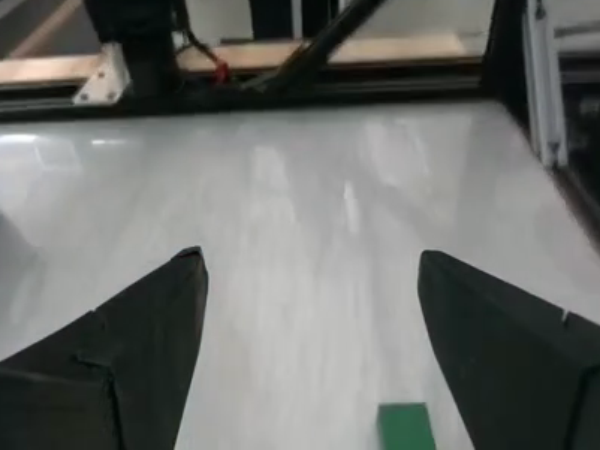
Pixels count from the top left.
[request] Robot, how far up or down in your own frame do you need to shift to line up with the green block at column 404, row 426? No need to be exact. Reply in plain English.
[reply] In tool coordinates, the vertical delta from the gripper's pointing axis to the green block at column 404, row 426 is 14 cm down.
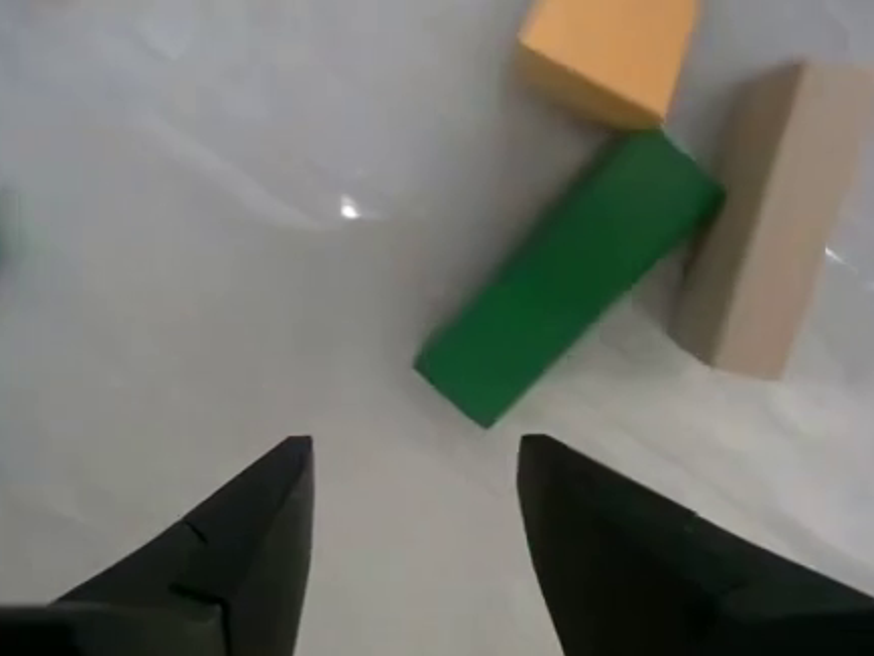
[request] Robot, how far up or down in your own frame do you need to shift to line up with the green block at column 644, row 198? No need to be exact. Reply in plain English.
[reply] In tool coordinates, the vertical delta from the gripper's pointing axis to the green block at column 644, row 198 is 4 cm up.
